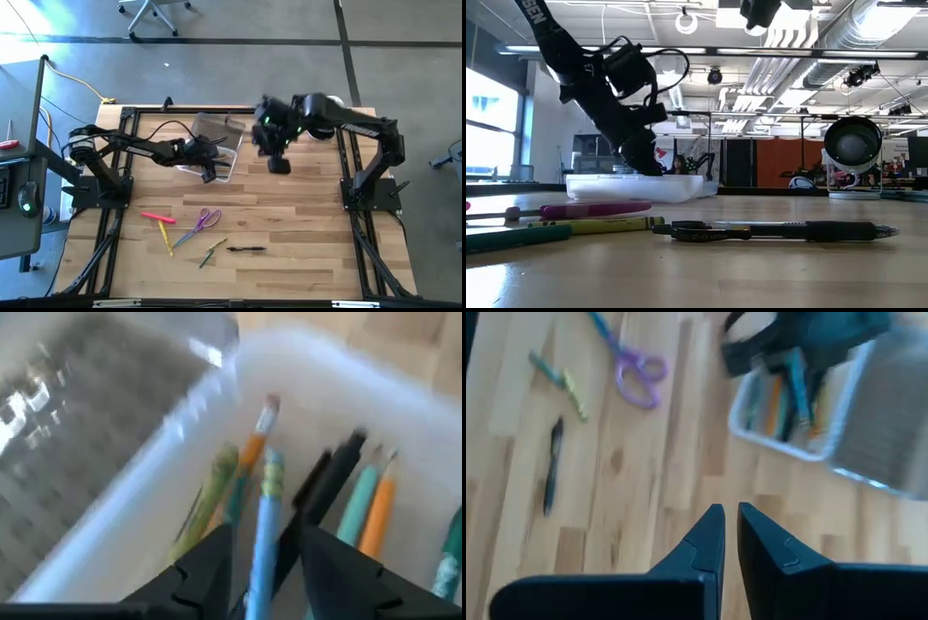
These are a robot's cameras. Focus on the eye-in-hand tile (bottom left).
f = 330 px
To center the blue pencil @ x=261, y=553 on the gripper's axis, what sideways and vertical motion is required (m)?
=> Left 0.003 m; down 0.006 m
